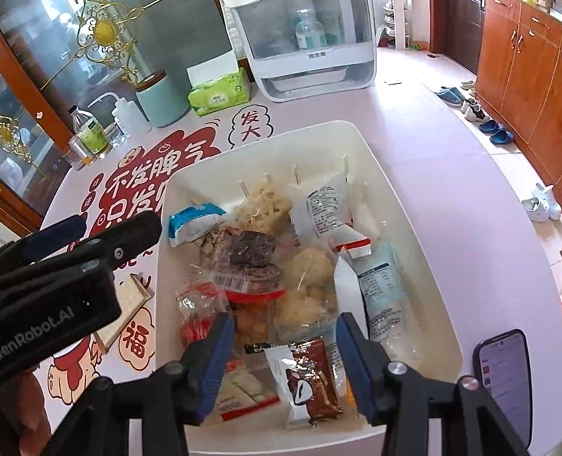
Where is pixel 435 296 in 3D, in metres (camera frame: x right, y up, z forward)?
(0.118, -0.050, 0.167)

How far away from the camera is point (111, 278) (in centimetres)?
7.5

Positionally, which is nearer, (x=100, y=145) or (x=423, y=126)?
(x=423, y=126)

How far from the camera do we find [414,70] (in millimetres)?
1834

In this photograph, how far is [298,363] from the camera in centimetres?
19.6

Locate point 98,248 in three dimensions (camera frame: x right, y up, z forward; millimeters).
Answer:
(-74, -7, 85)

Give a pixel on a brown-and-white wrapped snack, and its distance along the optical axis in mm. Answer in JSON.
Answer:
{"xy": [311, 381], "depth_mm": 186}

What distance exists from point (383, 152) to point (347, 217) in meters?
0.179

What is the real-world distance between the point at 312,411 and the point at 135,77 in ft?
2.676

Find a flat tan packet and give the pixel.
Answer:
(125,309)

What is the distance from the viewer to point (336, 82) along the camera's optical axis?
47.2cm

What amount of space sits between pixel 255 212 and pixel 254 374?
184mm

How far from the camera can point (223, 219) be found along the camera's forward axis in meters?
0.282

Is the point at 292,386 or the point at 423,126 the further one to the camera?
the point at 423,126

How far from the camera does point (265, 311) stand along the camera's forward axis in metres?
0.231

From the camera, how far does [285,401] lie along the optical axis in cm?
18.4

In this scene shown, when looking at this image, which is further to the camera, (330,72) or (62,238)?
(330,72)

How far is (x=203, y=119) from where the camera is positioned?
21.54 inches

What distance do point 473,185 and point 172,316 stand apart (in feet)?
1.391
